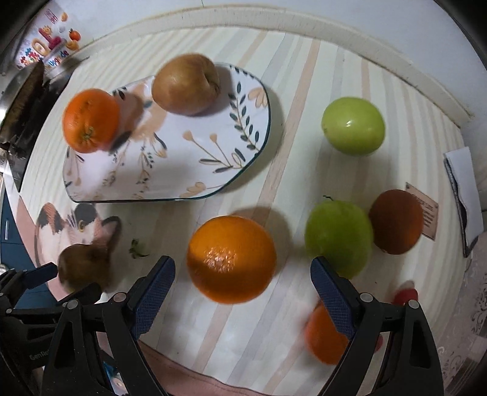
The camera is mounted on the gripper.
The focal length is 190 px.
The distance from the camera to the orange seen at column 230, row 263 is 11.1 cm.
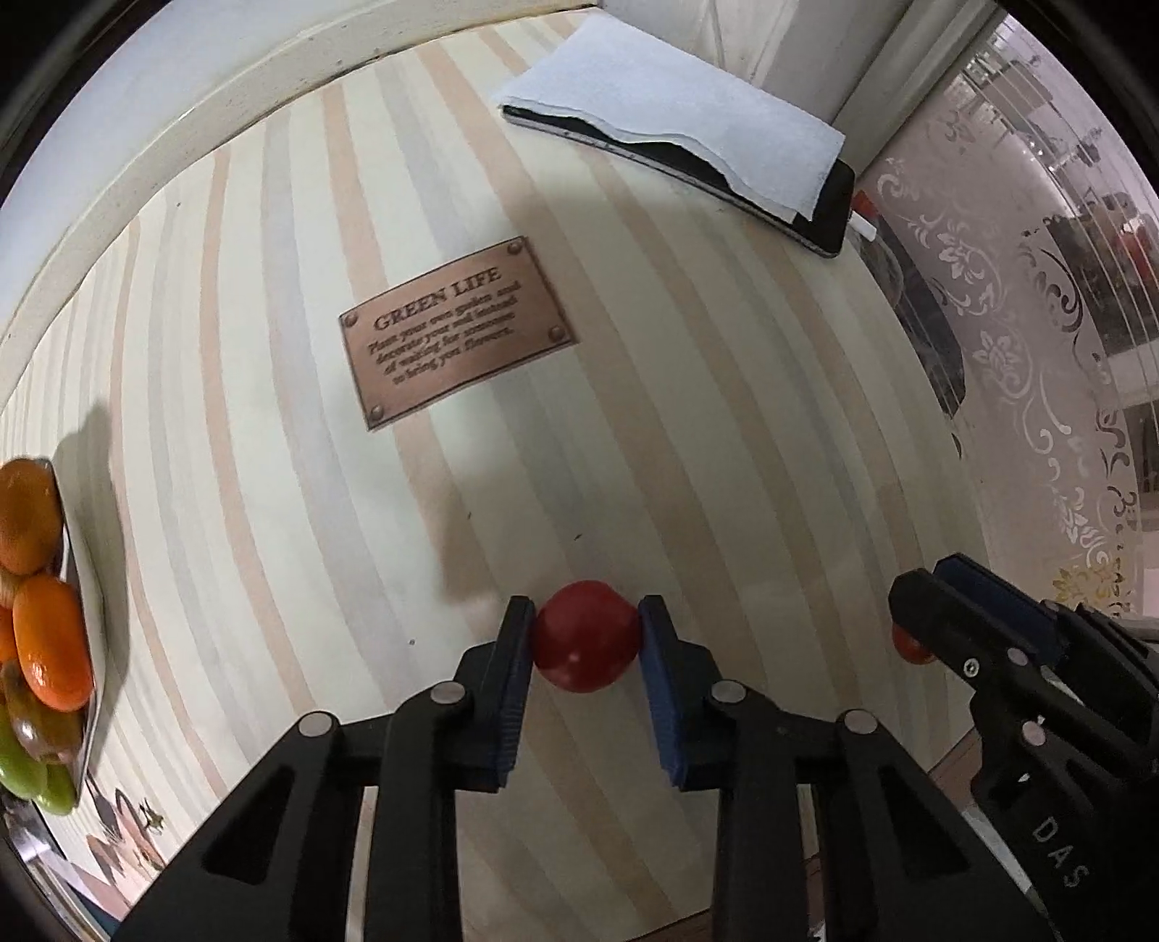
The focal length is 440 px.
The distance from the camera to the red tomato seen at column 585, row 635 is 10.7 cm.
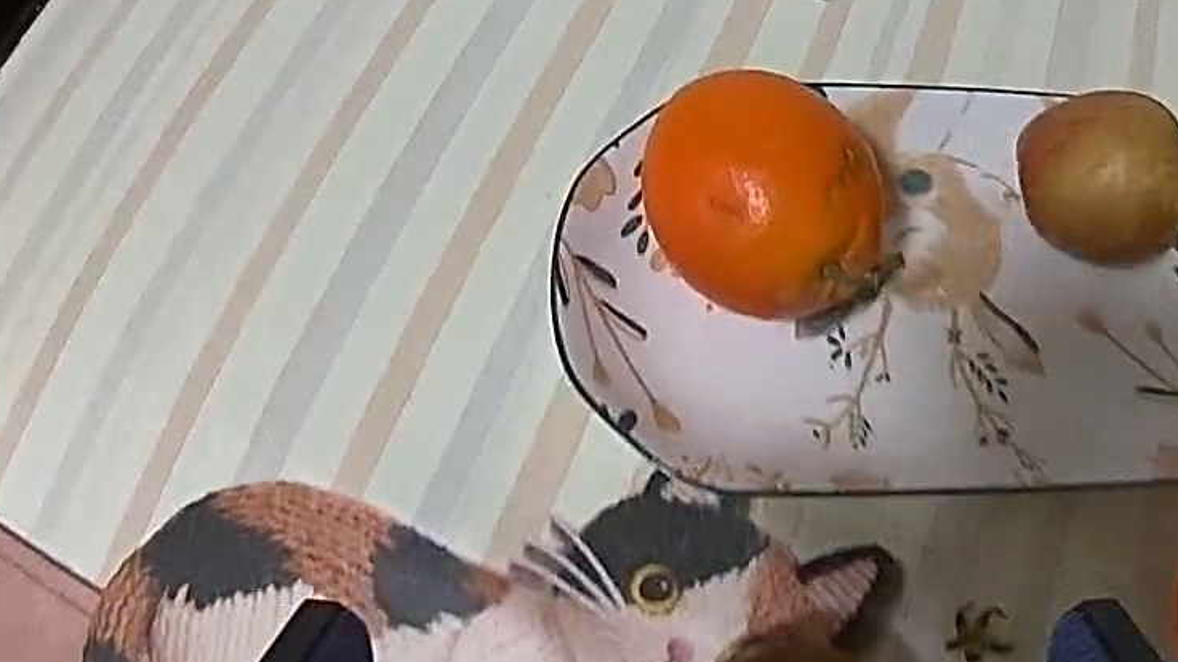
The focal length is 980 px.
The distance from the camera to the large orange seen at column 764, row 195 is 28.9 cm.
